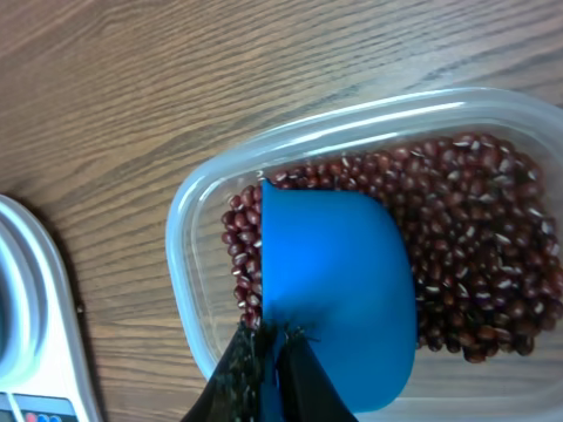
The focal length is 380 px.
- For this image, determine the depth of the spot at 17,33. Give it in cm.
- I'd estimate 27.7 cm.
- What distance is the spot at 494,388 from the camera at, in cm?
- It's about 19.1 cm away.
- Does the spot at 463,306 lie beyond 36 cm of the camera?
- No.
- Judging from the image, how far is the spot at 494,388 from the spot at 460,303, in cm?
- Looks like 7.3 cm.
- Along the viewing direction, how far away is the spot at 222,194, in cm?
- Estimated at 16.9 cm.
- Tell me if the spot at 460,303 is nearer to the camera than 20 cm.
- Yes.
